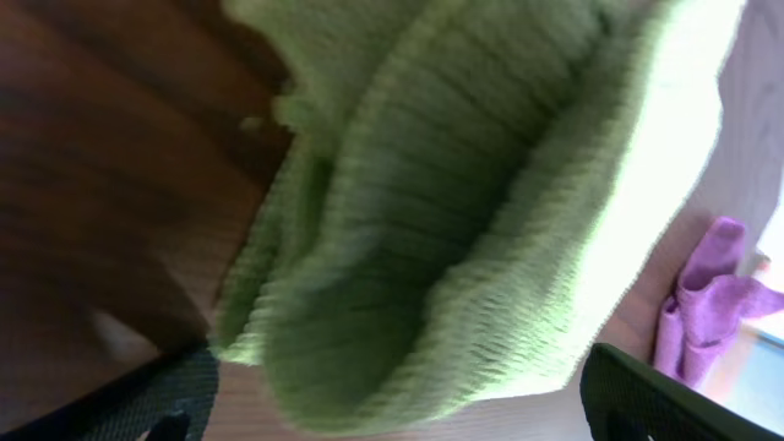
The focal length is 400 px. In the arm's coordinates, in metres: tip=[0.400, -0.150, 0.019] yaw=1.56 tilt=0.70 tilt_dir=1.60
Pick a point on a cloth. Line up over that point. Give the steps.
Cloth: pixel (472, 203)
Going straight down, the gripper lands at: (390, 362)
Error right in the picture ≈ 0.012 m
Error up in the picture ≈ 0.041 m
Picture right, in the arm's axes = (cos(yaw), sin(yaw)) = (cos(1.56), sin(1.56)) = (0.011, 1.000)
Picture up, in the arm's axes = (-sin(yaw), cos(yaw)) = (-1.000, 0.011)
Move = error right × picture right + error up × picture up = 0.012 × (0.011, 1.000) + 0.041 × (-1.000, 0.011) = (-0.041, 0.012) m
Target = tip + move = (0.400, -0.150) + (-0.041, 0.012) = (0.359, -0.138) m
Length of the move = √((-0.041)² + 0.012²) = 0.043 m
Already lined up (within 0.02 m)? 0.043 ≥ 0.02, so no
